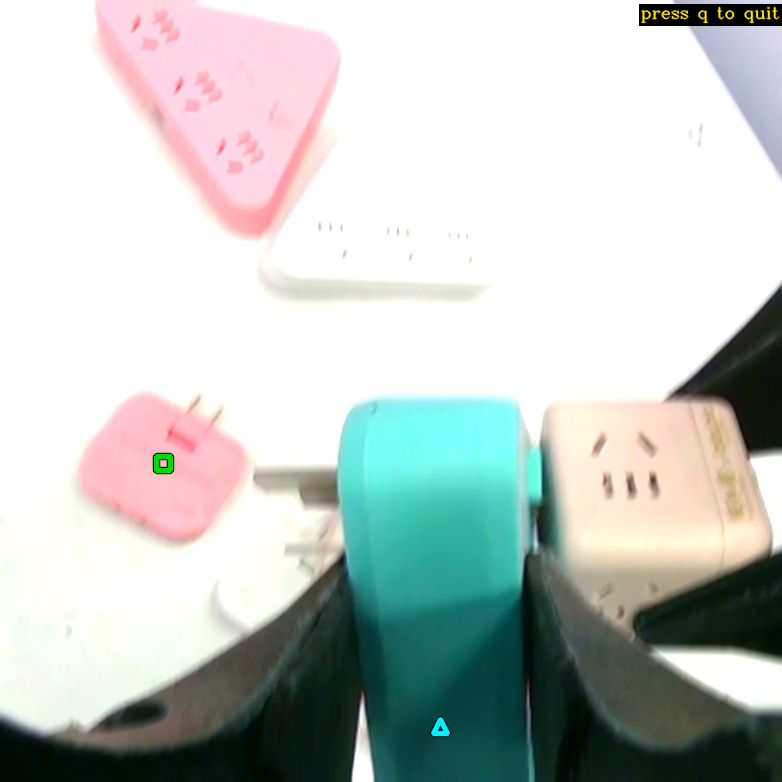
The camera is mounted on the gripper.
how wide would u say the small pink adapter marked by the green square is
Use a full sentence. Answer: Side to side, the width of the small pink adapter marked by the green square is about 6.3 centimetres.
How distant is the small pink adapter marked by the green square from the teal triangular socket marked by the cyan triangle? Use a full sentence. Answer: The real-world distance between the teal triangular socket marked by the cyan triangle and the small pink adapter marked by the green square is approximately 25.6 centimetres.
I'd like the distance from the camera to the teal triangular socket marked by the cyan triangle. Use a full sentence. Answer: By my estimate, the teal triangular socket marked by the cyan triangle is 12.9 centimetres from the camera.
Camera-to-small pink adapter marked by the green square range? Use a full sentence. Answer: The z-distance from the camera to the small pink adapter marked by the green square is 33.6 centimetres.
